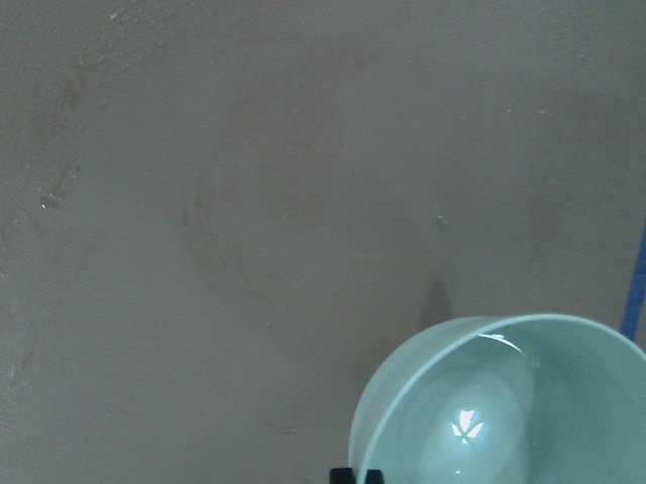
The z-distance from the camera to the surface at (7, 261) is 7.8 in.
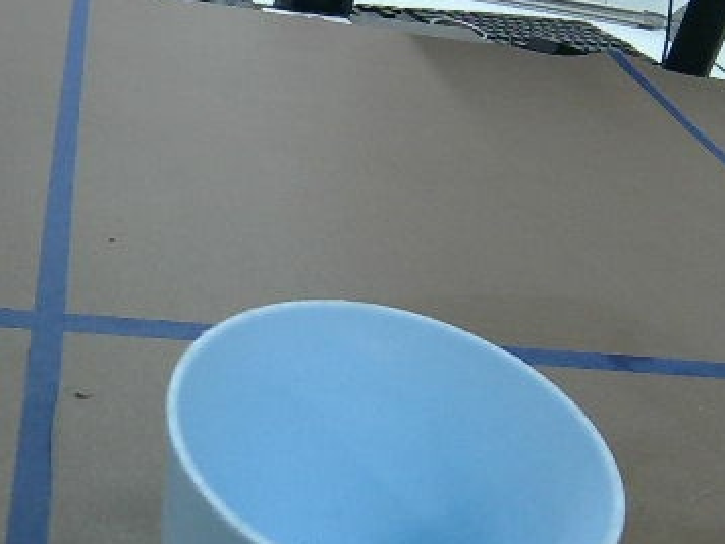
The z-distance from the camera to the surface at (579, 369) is 14.1 in.
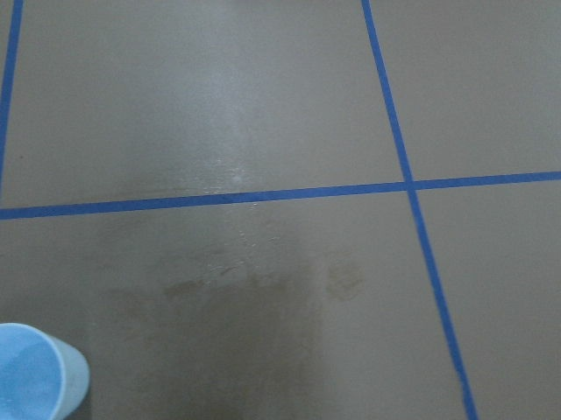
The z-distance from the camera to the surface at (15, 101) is 16.0 in.
